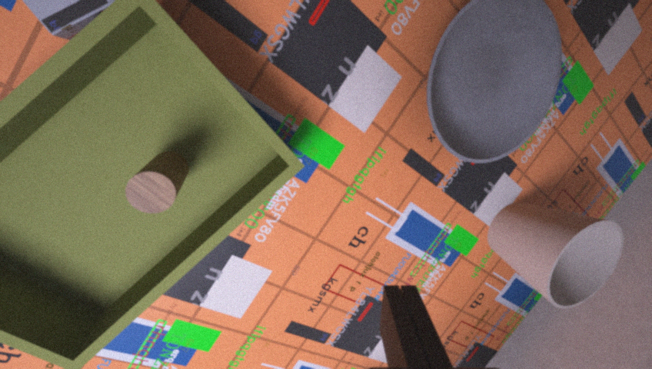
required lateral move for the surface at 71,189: left
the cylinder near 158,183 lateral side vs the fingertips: left
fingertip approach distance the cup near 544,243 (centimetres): 12.4
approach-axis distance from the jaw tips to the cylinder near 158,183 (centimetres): 4.9
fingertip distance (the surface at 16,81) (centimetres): 23.1
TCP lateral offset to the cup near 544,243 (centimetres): right by 16.0
